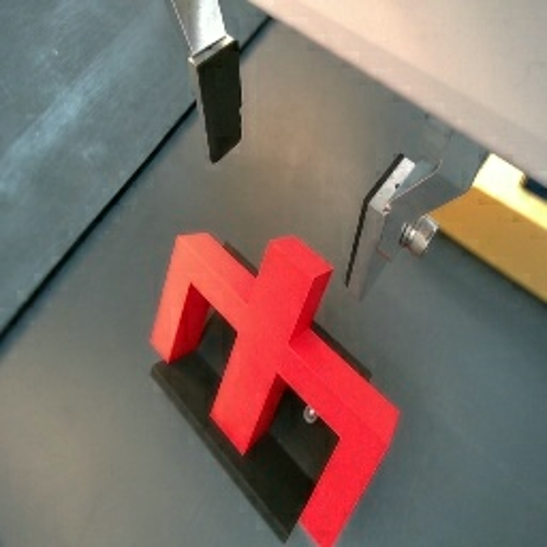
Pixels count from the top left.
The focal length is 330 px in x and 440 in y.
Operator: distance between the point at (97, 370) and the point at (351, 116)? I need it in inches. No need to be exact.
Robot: Best guess: 11 inches.
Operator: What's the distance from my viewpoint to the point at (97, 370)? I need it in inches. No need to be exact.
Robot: 11 inches.
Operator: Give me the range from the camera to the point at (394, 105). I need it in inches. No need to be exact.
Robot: It's roughly 13 inches from the lens.
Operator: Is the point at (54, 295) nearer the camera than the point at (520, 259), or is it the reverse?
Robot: I'd say the point at (520, 259).
